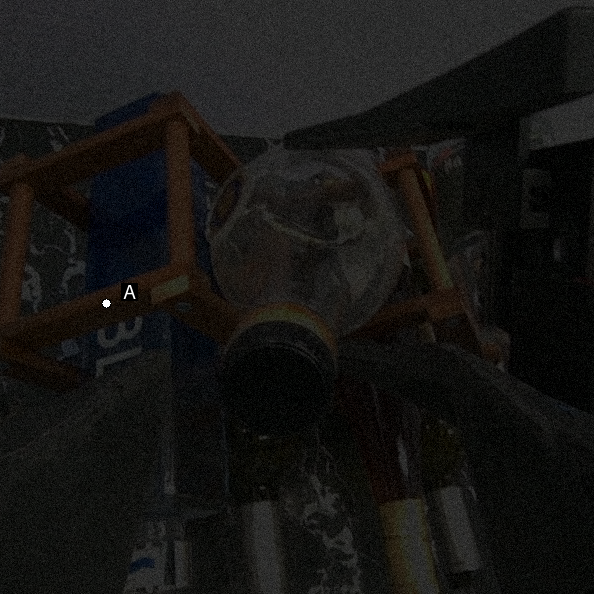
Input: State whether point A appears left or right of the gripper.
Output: left
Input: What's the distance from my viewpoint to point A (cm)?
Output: 24.9
